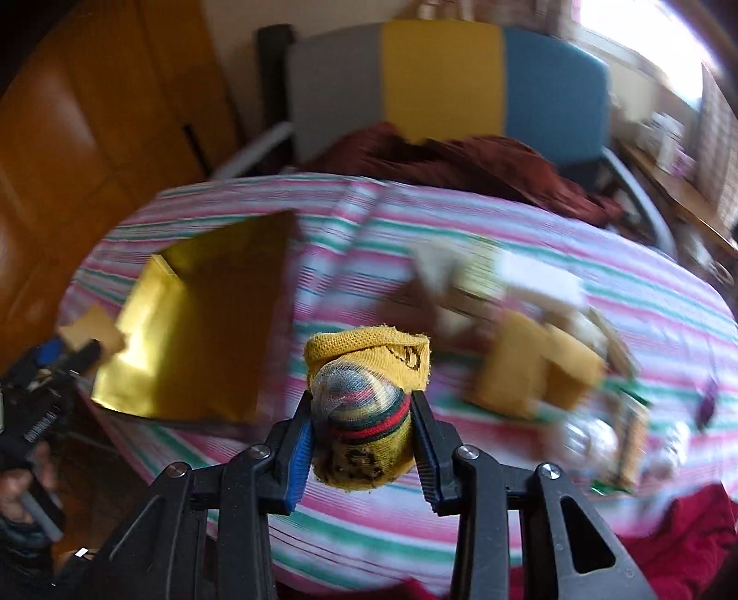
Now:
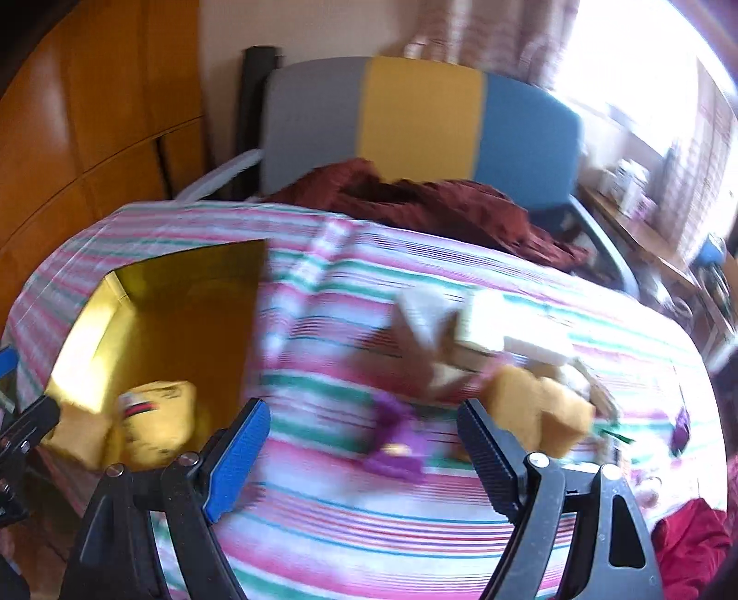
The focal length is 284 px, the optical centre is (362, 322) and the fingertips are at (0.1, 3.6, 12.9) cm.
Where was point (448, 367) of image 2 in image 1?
[458, 315]
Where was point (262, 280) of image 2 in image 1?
[294, 246]
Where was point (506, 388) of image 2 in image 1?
[511, 336]
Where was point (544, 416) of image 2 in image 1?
[550, 366]
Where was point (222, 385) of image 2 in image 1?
[259, 341]
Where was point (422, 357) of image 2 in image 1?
[432, 305]
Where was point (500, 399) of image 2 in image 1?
[506, 347]
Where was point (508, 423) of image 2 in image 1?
[513, 372]
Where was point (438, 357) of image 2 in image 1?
[446, 305]
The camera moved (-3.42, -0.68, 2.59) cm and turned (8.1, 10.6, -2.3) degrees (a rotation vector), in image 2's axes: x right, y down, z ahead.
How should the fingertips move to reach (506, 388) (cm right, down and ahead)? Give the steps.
In image 1: (511, 336)
Lens distortion: large, but it has little effect on this depth
Without the rotation = (511, 336) rotated by (-8.1, -10.6, 2.3) degrees = (450, 379)
Disparity in x = 450 - 506 = -56 px
Pixels from centre = 450 - 362 = 88 px
Depth = (focal length · move right - pixels from centre · move ahead) / disparity = (284 · (-3.42) - 88 · 2.59) / (-56) = (-971.28 - 227.92) / (-56) = -1199.2 / (-56) = 21.4 cm
Right of the camera ≈ 12.2 cm
Down from the camera ≈ 5.6 cm
Offset = (right, down, depth) - fingertips = (12.2, 5.6, 21.4) - (0.1, 3.6, 12.9) = (12.1, 2.0, 8.5) cm
If I closed now, would that point be between the fingertips? no
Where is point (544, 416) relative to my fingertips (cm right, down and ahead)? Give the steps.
In image 1: (550, 366)
Lens distortion: too large to triangulate
Depth by eye ≈ 19.1 cm
Right of the camera ≈ 15.1 cm
Down from the camera ≈ 7.8 cm
Offset = (right, down, depth) - fingertips = (15.1, 7.8, 19.1) - (0.1, 3.6, 12.9) = (15.0, 4.2, 6.2) cm
If I closed now, would that point be between the fingertips? no
